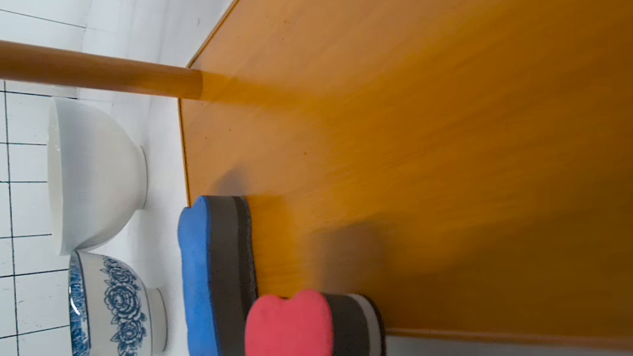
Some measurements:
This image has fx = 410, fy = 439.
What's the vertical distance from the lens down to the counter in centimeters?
9.3
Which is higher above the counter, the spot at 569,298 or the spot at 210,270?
spot at 210,270
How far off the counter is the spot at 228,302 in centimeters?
2.1
